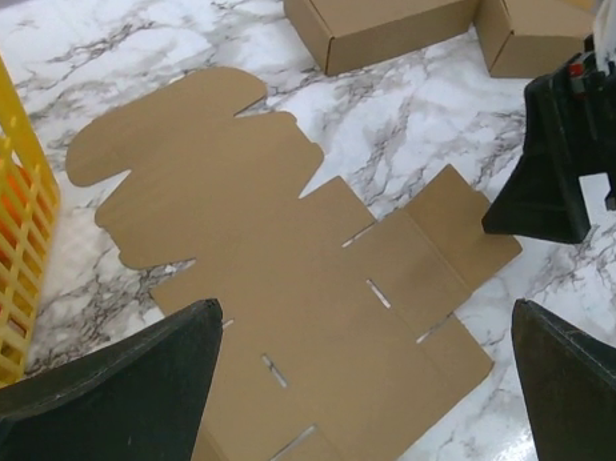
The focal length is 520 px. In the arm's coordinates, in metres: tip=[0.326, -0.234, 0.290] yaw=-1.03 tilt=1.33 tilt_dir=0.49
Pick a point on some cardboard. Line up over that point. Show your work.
Cardboard: pixel (346, 356)
Spot straight below the gripper: (309, 425)
Gap right in the picture: about 0.026 m
Gap up in the picture: about 0.053 m
Picture right, in the arm's axes = (cos(yaw), sin(yaw)) = (cos(-1.03), sin(-1.03)) = (0.515, -0.857)
Picture up, in the arm's axes = (-sin(yaw), cos(yaw)) = (0.857, 0.515)
Move = gap right * picture right + gap up * picture up = 0.026 * (0.515, -0.857) + 0.053 * (0.857, 0.515) = (0.059, 0.005) m
Goal = tip + move = (0.326, -0.234) + (0.059, 0.005) = (0.385, -0.229) m
Distance to move = sqrt(0.059^2 + 0.005^2) = 0.059 m
Lined up before moving (within 0.02 m)? 0.059 >= 0.02, so no
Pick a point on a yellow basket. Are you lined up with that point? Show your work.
Yellow basket: pixel (7, 193)
Spot straight below the gripper: (309, 425)
Gap right in the picture: about -0.194 m
Gap up in the picture: about 0.116 m
Picture right, in the arm's axes = (cos(yaw), sin(yaw)) = (cos(-1.03), sin(-1.03)) = (0.515, -0.857)
Picture up, in the arm's axes = (-sin(yaw), cos(yaw)) = (0.857, 0.515)
Move = gap right * picture right + gap up * picture up = -0.194 * (0.515, -0.857) + 0.116 * (0.857, 0.515) = (0.000, 0.226) m
Goal = tip + move = (0.326, -0.234) + (0.000, 0.226) = (0.326, -0.008) m
Distance to move = sqrt(0.000^2 + 0.226^2) = 0.226 m
Lined up (within 0.02 m)? 0.226 >= 0.02, so no
